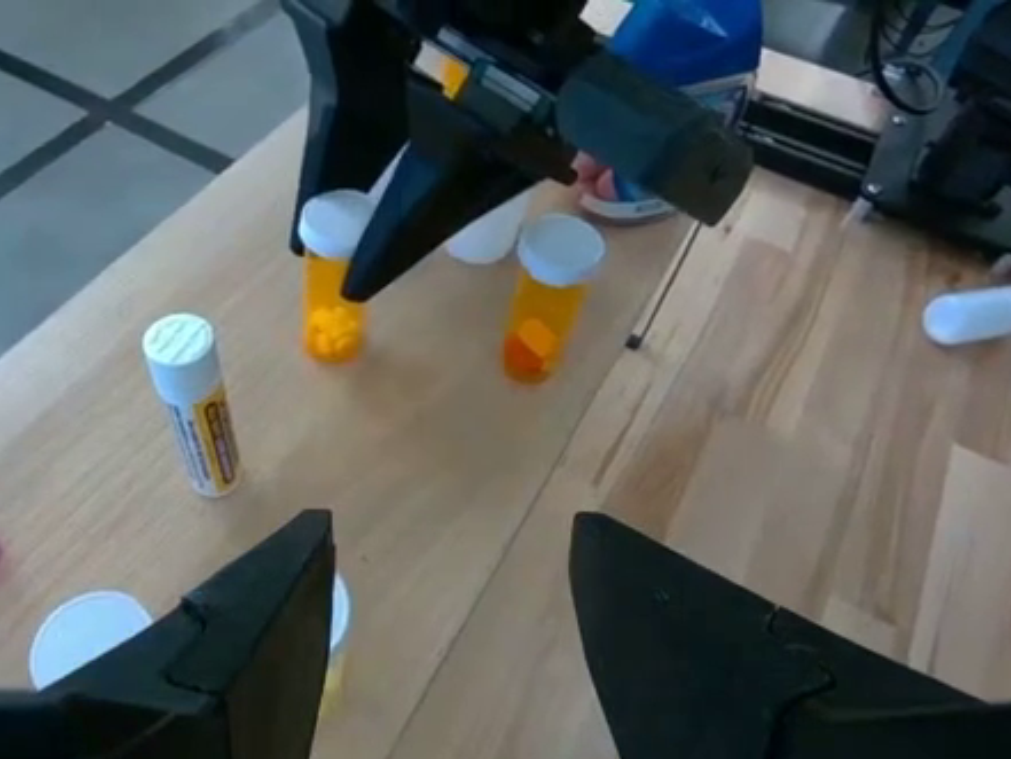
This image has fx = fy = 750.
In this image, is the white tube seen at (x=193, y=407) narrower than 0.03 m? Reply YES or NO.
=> YES
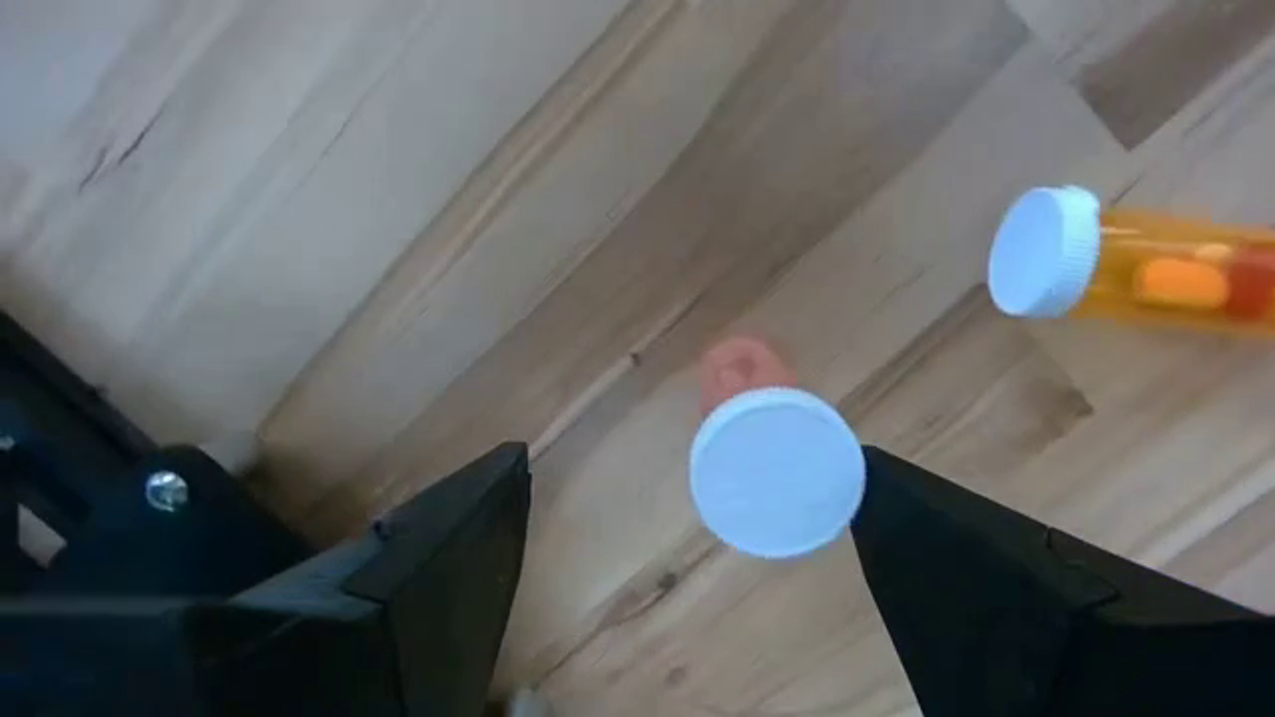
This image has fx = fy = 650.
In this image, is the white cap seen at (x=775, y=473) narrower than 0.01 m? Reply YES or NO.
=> NO
